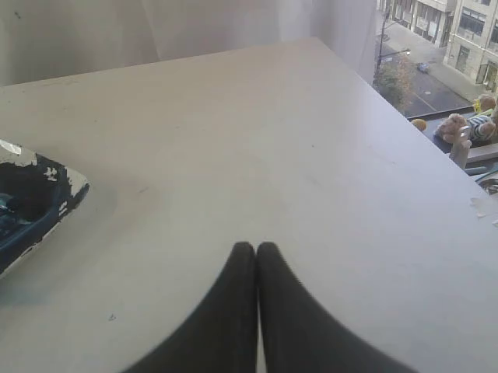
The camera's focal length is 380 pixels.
> How far to the side of the end effector does the dish @ (47, 193) lie? Answer in meters. Just the number. Use signs: + is left.
+0.203
> What is the depth gap between the gripper fingertips and the dish @ (47, 193), along the approach direction only? Answer in meters. Just the number.
0.261
